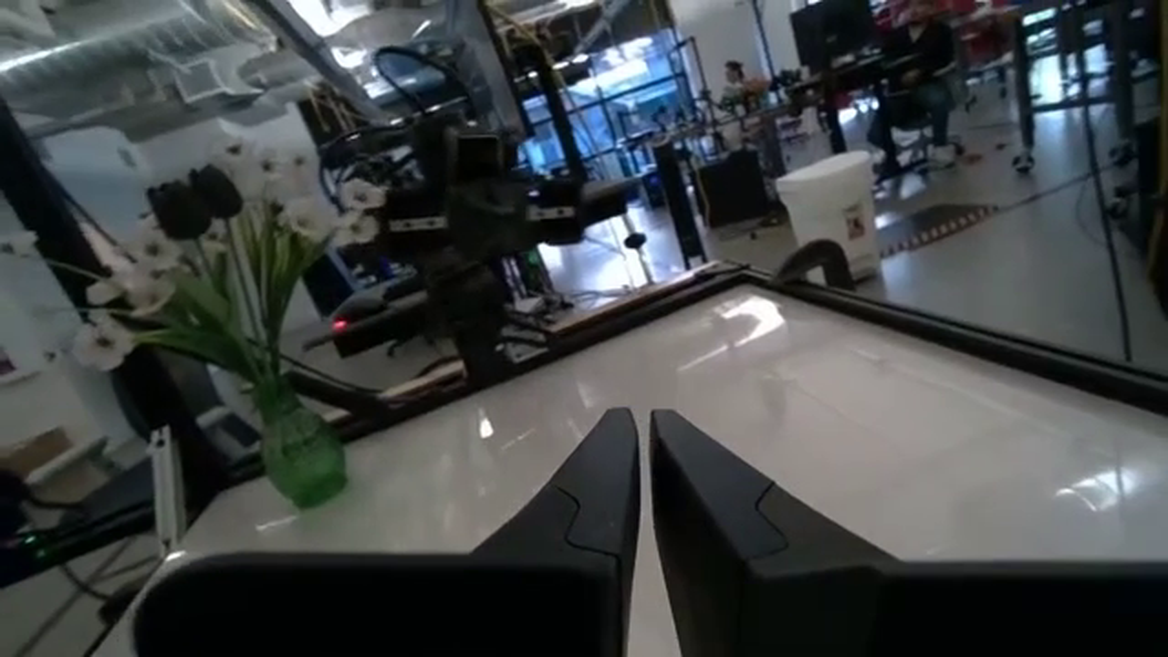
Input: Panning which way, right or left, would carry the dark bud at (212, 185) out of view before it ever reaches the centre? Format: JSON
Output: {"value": "right"}
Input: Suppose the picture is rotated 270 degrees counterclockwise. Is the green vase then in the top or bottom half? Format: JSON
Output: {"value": "top"}
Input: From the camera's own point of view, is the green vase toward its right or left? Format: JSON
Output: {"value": "left"}
